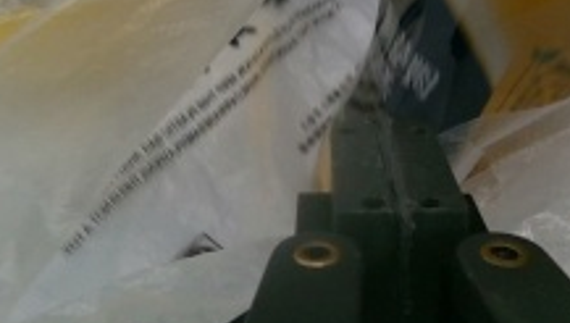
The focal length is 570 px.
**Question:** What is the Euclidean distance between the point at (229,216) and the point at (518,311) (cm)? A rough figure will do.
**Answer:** 11 centimeters

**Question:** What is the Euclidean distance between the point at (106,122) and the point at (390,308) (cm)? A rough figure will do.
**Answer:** 13 centimeters

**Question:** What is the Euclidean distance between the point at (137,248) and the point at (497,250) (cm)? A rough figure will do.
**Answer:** 11 centimeters

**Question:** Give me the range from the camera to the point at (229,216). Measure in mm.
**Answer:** 166 millimeters

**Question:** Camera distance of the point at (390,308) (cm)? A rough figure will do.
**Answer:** 8 centimeters

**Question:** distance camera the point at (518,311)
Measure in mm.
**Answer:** 60 millimeters

